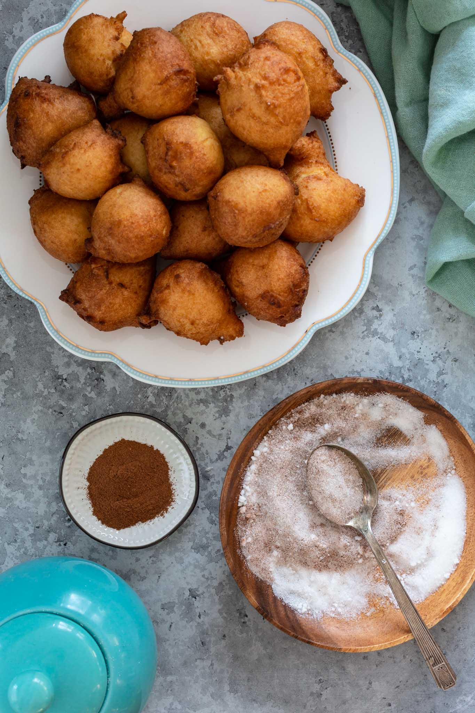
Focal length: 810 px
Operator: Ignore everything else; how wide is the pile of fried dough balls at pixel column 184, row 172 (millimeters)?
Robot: ~195 mm
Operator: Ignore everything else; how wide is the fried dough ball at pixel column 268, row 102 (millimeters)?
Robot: ~45 mm
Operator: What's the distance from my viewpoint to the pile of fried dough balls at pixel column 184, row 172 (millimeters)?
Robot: ~422 mm
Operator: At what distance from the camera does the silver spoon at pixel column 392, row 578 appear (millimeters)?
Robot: ~478 mm
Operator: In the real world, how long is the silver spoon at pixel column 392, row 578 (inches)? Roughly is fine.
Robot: ~6 in
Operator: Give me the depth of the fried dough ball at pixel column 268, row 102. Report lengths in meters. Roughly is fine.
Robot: ~0.41 m
